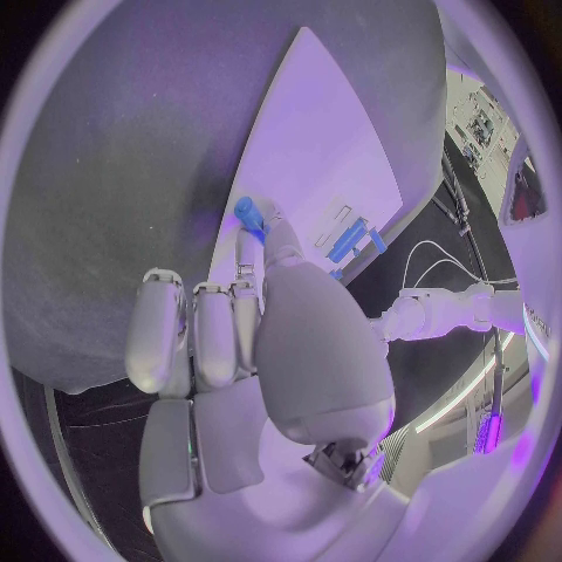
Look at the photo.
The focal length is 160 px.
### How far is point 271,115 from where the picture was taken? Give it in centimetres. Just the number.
6.7

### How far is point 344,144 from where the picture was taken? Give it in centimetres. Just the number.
10.1

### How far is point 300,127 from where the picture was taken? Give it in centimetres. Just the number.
7.8

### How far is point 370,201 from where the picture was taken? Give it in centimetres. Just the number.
19.3

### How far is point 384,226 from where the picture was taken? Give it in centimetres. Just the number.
32.9

